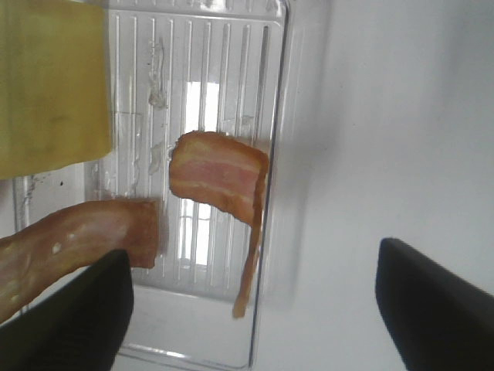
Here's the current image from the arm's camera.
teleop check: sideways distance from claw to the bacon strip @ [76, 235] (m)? left 0.101 meters
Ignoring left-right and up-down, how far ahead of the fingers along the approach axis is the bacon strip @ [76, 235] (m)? roughly 0.105 meters
